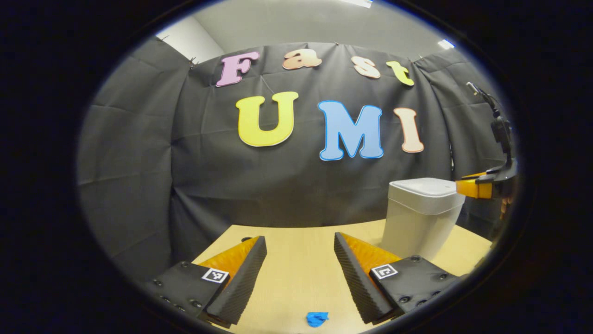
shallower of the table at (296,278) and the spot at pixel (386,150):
The table at (296,278).
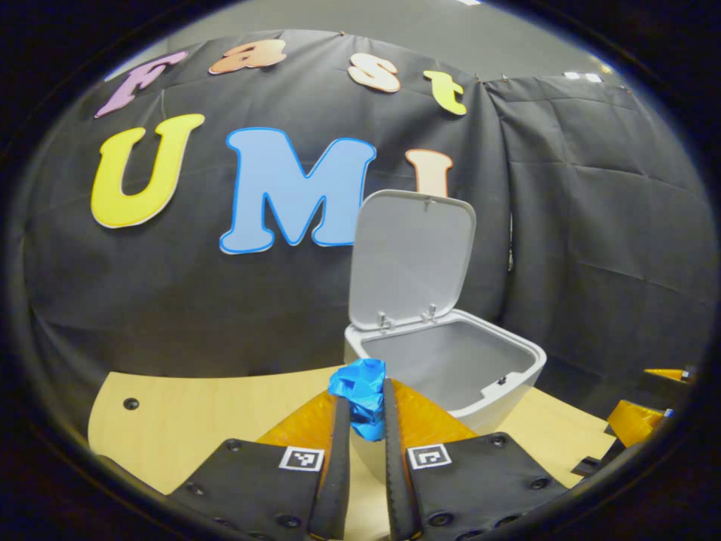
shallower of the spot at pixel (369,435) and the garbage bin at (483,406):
The spot at pixel (369,435).
